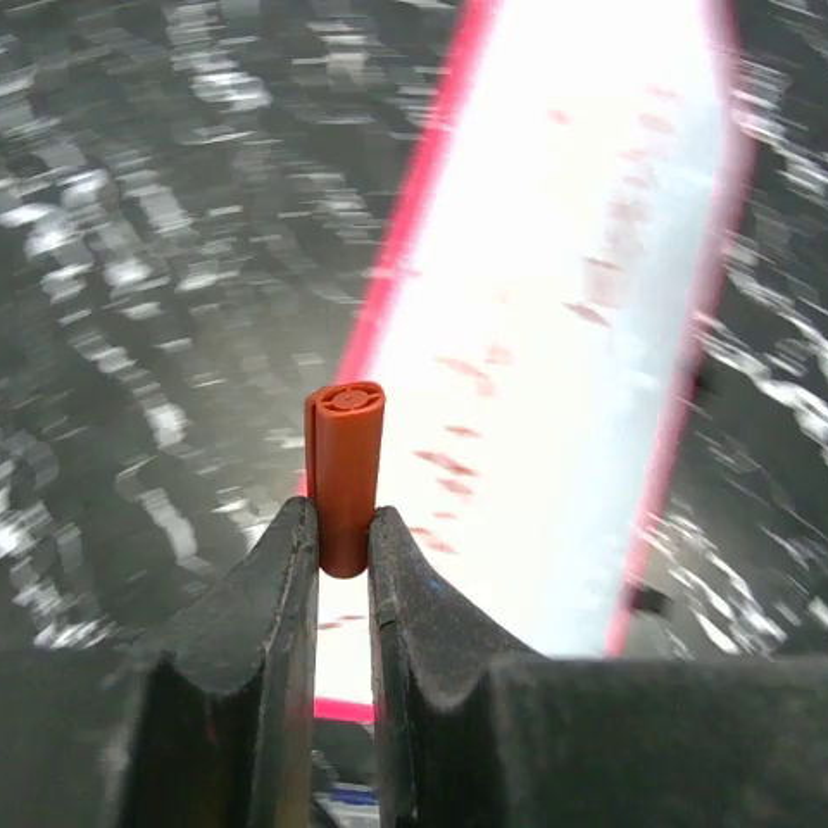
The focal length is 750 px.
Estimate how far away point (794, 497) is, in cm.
48.5
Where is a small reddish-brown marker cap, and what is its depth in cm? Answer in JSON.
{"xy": [344, 406], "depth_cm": 12.5}
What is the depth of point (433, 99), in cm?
54.5
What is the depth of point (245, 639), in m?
0.079
